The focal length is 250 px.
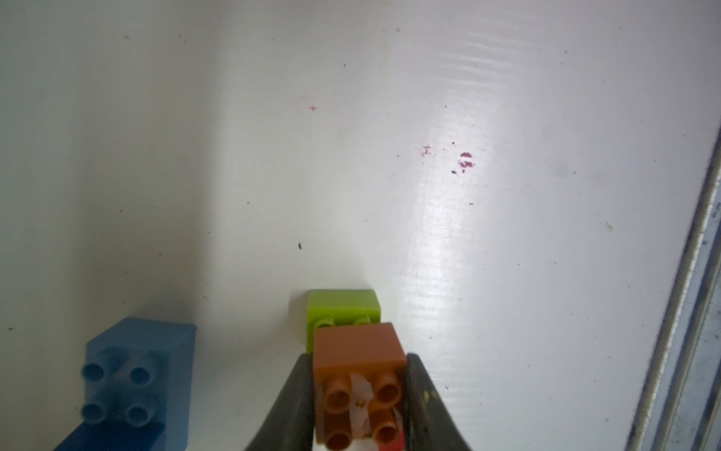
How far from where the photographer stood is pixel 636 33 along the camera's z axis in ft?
0.388

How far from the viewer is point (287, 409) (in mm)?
67

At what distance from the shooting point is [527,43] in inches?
4.48

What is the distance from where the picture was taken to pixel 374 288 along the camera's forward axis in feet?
0.408

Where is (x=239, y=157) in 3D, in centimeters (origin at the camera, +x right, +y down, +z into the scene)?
(-5.2, -2.7, 10.9)

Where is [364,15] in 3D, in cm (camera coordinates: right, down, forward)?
(0.2, -8.2, 10.6)

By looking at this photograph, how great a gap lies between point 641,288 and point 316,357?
0.596 ft

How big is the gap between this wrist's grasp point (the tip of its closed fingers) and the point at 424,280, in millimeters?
51

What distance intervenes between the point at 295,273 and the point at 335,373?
0.052 metres

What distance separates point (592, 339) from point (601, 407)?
4.4 cm

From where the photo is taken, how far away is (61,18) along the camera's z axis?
0.096 m

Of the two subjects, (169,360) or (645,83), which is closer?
(169,360)

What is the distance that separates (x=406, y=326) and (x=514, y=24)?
140 millimetres

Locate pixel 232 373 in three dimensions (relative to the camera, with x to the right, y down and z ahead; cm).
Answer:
(-6.2, 6.9, 12.4)

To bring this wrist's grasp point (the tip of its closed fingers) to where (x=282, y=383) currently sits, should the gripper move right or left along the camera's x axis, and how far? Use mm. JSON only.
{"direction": "left", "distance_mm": 39}

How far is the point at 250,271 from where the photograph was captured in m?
0.117

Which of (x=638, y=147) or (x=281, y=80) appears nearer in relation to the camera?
(x=281, y=80)

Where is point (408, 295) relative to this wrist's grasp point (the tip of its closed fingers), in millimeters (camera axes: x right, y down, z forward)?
(25, -17, 31)

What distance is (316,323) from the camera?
0.340 feet

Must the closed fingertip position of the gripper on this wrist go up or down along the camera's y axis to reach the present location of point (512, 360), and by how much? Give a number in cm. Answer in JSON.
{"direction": "down", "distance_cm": 1.9}

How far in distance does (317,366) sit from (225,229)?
71mm

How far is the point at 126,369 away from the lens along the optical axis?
9.8 cm

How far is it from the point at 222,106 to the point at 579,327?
0.209 meters

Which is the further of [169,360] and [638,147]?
[638,147]

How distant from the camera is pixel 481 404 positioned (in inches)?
5.54
